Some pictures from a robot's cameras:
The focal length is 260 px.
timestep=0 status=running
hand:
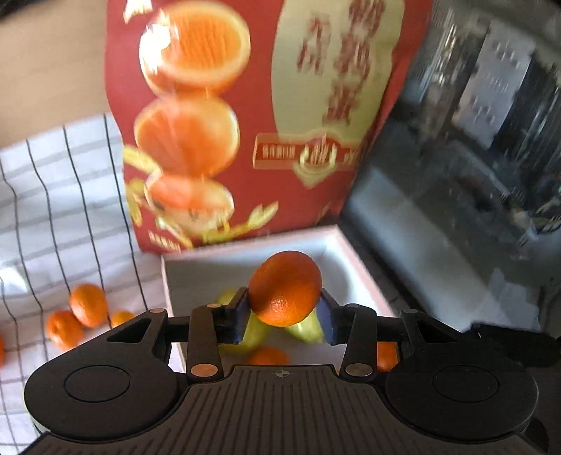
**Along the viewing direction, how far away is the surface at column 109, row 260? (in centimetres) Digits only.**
26.2

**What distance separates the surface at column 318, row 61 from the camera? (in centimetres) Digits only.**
16.3

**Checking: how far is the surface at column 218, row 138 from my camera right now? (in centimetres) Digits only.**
18.6

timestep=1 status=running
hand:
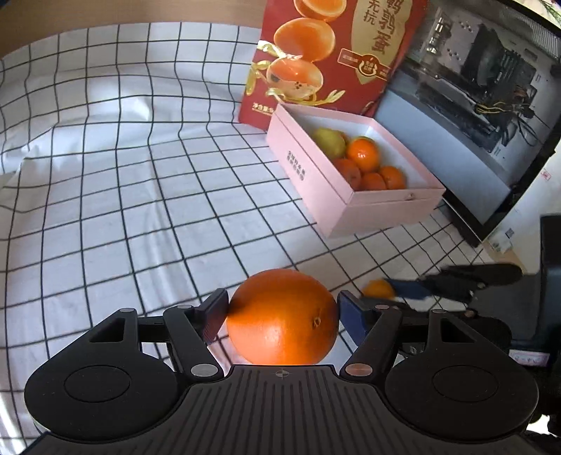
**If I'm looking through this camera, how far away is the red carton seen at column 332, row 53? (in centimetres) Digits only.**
31.9

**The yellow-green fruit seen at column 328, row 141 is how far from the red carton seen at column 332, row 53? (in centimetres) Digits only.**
14.7

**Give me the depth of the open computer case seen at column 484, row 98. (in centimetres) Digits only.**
31.1

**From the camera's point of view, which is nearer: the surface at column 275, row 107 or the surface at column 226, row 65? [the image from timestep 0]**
surface at column 226, row 65

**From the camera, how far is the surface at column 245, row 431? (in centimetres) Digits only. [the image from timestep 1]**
4.1

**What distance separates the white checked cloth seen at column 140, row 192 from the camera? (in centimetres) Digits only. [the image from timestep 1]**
25.4

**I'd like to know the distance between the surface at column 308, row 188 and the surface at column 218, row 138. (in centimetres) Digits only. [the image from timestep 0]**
10.1

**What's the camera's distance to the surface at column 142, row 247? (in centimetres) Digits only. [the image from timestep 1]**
21.3

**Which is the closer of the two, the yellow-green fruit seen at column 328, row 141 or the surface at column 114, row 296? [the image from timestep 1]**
surface at column 114, row 296

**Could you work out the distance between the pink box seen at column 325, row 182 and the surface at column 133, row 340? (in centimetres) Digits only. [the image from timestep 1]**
23.8

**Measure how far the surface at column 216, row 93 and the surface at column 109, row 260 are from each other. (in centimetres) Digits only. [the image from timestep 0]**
22.7

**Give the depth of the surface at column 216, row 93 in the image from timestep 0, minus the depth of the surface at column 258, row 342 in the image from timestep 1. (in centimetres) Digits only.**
4.3

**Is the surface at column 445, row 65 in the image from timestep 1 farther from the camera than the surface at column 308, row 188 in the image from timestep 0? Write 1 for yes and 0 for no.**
1

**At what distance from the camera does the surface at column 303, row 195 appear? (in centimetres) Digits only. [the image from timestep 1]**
31.2

